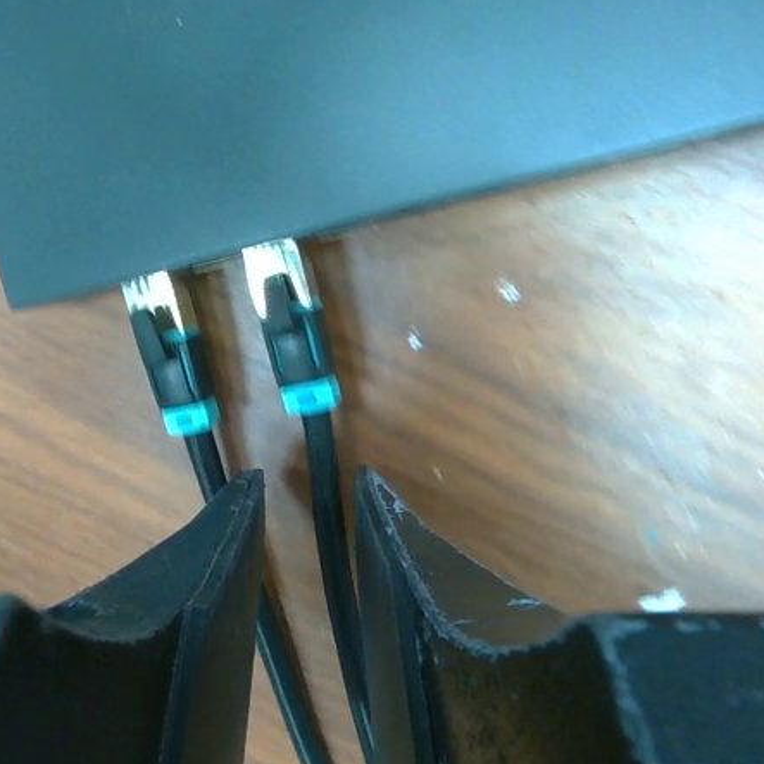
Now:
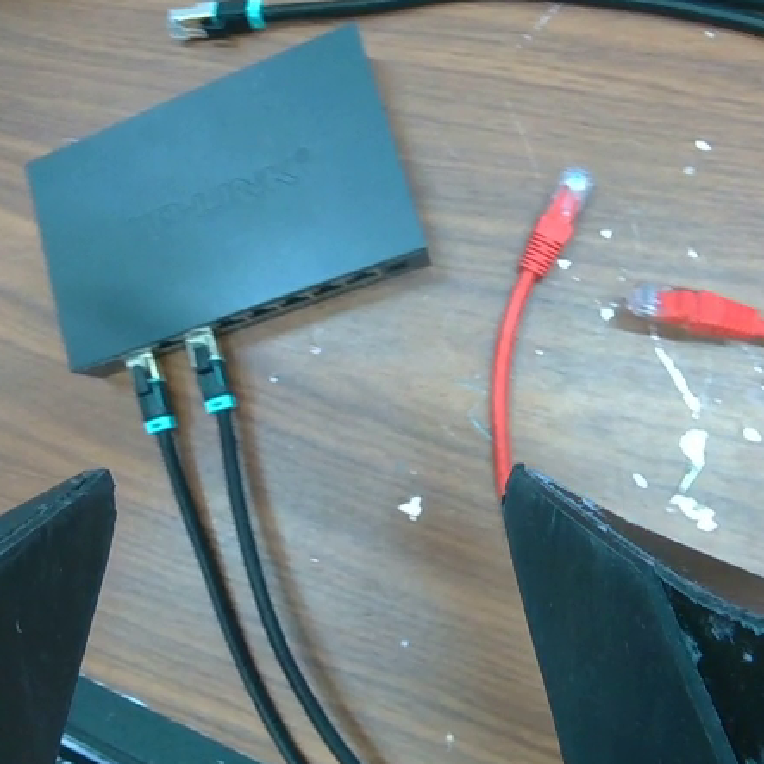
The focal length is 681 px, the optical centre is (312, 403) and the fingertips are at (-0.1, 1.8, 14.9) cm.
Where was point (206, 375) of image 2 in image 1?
[286, 340]
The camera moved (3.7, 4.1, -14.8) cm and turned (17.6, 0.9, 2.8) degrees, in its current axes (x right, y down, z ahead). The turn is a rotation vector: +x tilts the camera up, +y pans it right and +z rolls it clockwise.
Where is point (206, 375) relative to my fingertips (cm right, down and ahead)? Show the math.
Same point in image 1: (286, 340)
Lens distortion: small
With the camera's turn undone = (286, 340) rotated by (-17.6, -0.9, -2.8) degrees = (277, 553)
Shift in y = 553 - 375 = 178 px
Pixels from centre = 553 - 403 = 150 px
Depth = (focal length * move down - pixels from centre * move ahead) / shift = (681 * 4.1 - 150 * (-14.8)) / 178 = (2792.1 - (-2220)) / 178 = 5012.1 / 178 = 28.2 cm
Right of the camera = (x - centre x) * depth / focal length = (206 - 312) * 28.2 / 681 = -4.4 cm
Down from the camera = (y - centre y) * depth / focal length = (375 - 403) * 28.2 / 681 = -1.2 cm
From the fingertips = (right, down, depth) - fingertips = (-4.4, -1.2, 28.2) - (-0.1, 1.8, 14.9) = (-4.3, -3.0, 13.3) cm
Between the fingers? no
